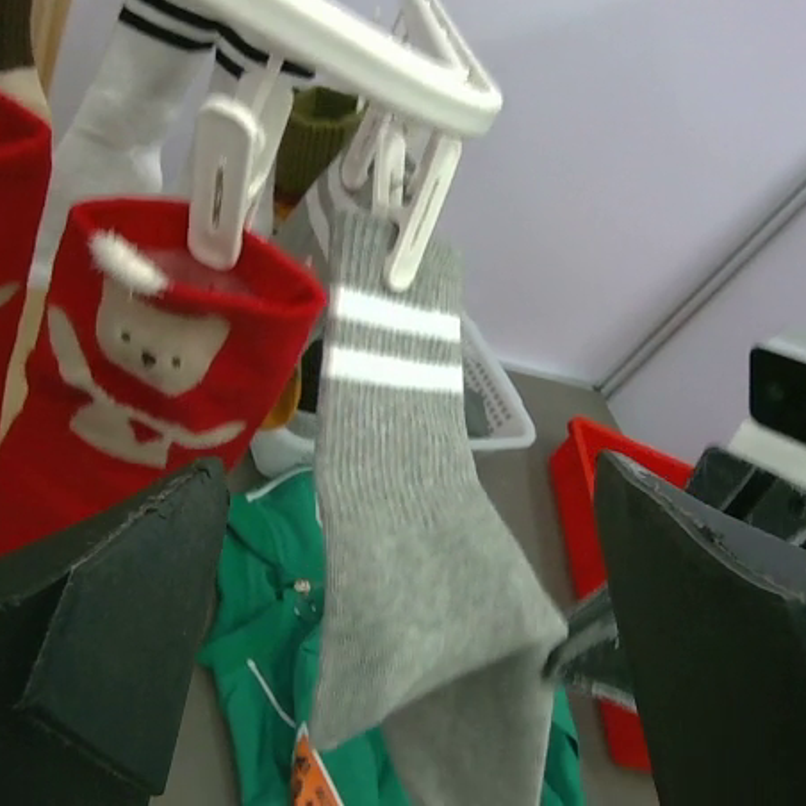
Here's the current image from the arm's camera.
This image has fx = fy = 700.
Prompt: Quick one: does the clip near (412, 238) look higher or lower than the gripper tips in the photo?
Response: Higher.

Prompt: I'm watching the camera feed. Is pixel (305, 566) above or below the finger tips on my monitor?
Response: Below.

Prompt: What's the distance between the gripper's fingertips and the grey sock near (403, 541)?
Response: 9.0 cm.

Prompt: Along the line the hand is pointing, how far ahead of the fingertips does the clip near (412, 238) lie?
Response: 10.7 cm.

